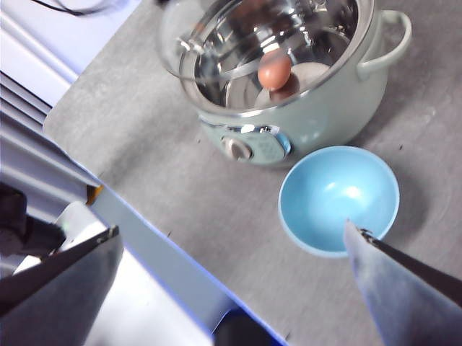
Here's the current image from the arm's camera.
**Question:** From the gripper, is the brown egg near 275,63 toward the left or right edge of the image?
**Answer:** Right.

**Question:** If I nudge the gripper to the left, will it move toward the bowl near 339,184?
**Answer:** No.

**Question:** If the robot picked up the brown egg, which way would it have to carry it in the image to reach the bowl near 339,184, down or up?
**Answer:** Down.

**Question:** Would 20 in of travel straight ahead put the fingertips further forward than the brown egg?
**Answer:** Yes.

